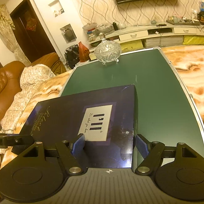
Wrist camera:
<question>Please tell me whether the green board at pixel (154, 88) or the box at pixel (85, 113) is farther from the camera.</question>
<answer>green board</answer>
<question>Which is more close to camera, the spot at pixel (115, 94) or the spot at pixel (148, 61)?</question>
<answer>spot at pixel (115, 94)</answer>
<question>How far is the spot at pixel (27, 49) beyond the spot at pixel (88, 72) as seen from the camera (inches)? Leave out the unit.</question>
<answer>61.5</answer>
<question>Is the spot at pixel (187, 136) farther from the camera than the spot at pixel (135, 138)? Reply YES or NO.</question>
<answer>YES</answer>
